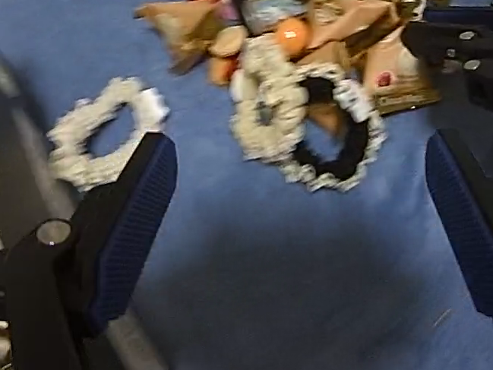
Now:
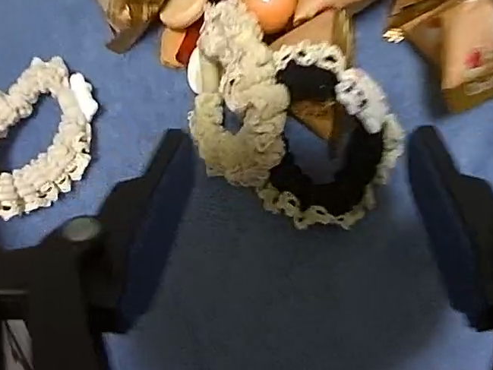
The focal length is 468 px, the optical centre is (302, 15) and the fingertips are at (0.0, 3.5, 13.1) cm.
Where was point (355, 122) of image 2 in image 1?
[346, 115]
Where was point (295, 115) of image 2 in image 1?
[309, 114]
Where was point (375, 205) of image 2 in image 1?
[366, 176]
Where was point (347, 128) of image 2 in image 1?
[344, 121]
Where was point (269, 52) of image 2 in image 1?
[293, 68]
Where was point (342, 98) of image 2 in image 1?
[338, 97]
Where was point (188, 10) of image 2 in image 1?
[232, 43]
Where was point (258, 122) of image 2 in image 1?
[288, 110]
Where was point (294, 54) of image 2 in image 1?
[308, 70]
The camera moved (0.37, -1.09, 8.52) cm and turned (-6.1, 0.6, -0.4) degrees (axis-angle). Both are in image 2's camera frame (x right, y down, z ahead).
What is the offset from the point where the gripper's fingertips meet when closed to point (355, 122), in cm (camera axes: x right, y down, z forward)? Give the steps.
In image 1: (346, 115)
Lens distortion: small
Corrected for the turn = (346, 115) rotated by (6.1, -0.6, 0.4) degrees = (340, 64)
Disparity in y = 64 - 122 = -58 px
Pixels from centre = 64 - 15 = 49 px
Depth = (focal length · move down - pixels from centre · move ahead) / disparity = (468 · (-1.09) - 49 · 8.52) / (-58) = (-510.12 - 417.48) / (-58) = -927.6 / (-58) = 16.0 cm
Right of the camera = (x - centre x) · depth / focal length = (355 - 302) · 16.0 / 468 = 1.8 cm
Down from the camera = (y - centre y) · depth / focal length = (122 - 15) · 16.0 / 468 = 3.7 cm
From the fingertips = (right, down, depth) - fingertips = (1.8, 3.7, 16.0) - (0.0, 3.5, 13.1) = (1.8, 0.2, 2.9) cm
Between the fingers? no
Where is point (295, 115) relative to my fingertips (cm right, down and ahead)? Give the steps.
In image 1: (309, 114)
Lens distortion: small
Corrected for the turn = (309, 114) rotated by (6.1, -0.6, 0.4) degrees = (304, 63)
Disparity in y = 63 - 115 = -52 px
Pixels from centre = 63 - 15 = 48 px
Depth = (focal length · move down - pixels from centre · move ahead) / disparity = (468 · (-1.09) - 48 · 8.52) / (-52) = (-510.12 - 408.96) / (-52) = -919.08 / (-52) = 17.7 cm
Right of the camera = (x - centre x) · depth / focal length = (295 - 302) · 17.7 / 468 = -0.3 cm
Down from the camera = (y - centre y) · depth / focal length = (115 - 15) · 17.7 / 468 = 3.8 cm
From the fingertips = (right, down, depth) - fingertips = (-0.3, 3.8, 17.7) - (0.0, 3.5, 13.1) = (-0.3, 0.3, 4.6) cm
Between the fingers? no
